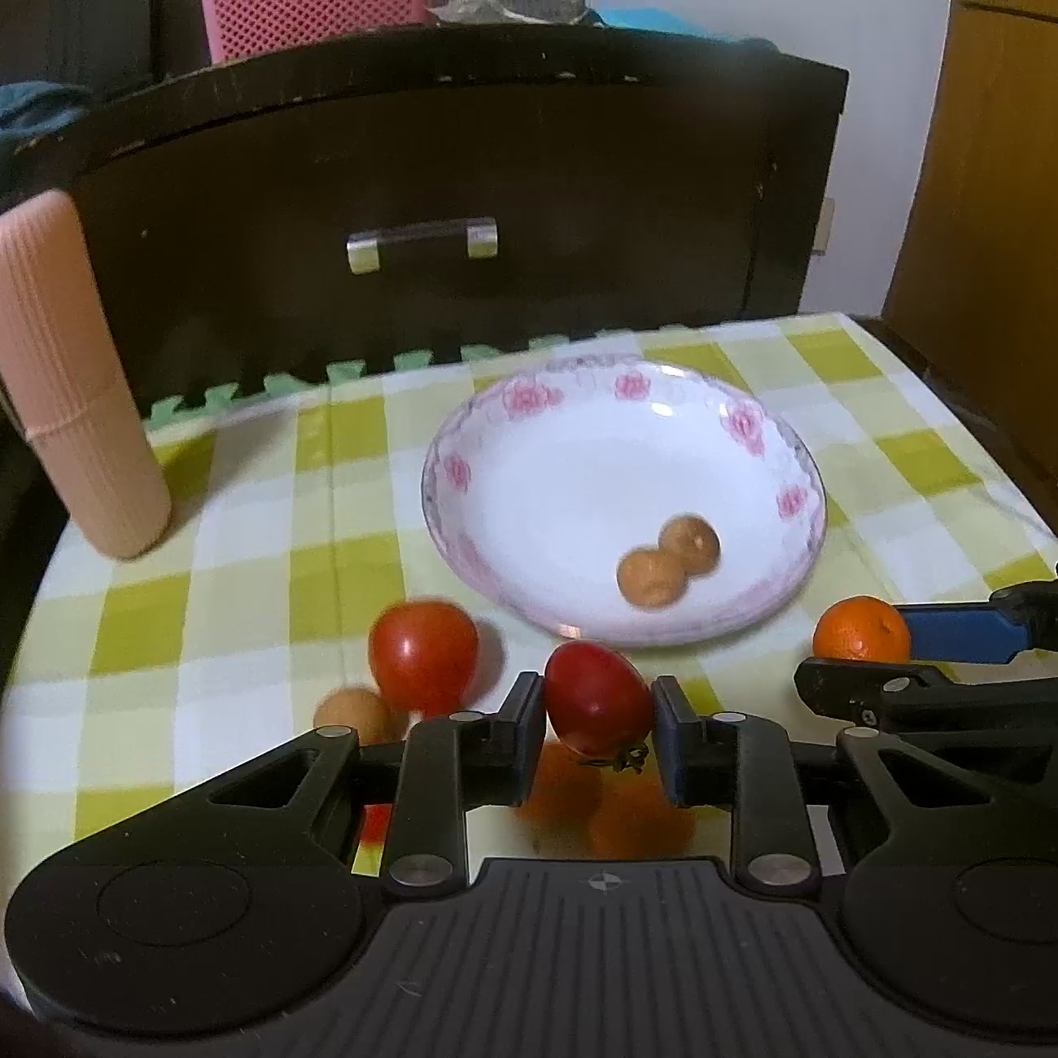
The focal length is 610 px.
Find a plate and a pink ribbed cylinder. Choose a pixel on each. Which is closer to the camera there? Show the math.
Plate: pixel (562, 468), depth: about 30.7 cm
Pink ribbed cylinder: pixel (110, 494), depth: about 22.2 cm
Depths: 22.2 < 30.7
Closer: pink ribbed cylinder
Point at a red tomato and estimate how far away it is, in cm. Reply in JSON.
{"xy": [422, 640], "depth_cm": 20.4}
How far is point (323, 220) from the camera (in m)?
0.30
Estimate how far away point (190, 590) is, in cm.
24.7
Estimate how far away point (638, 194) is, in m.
0.34
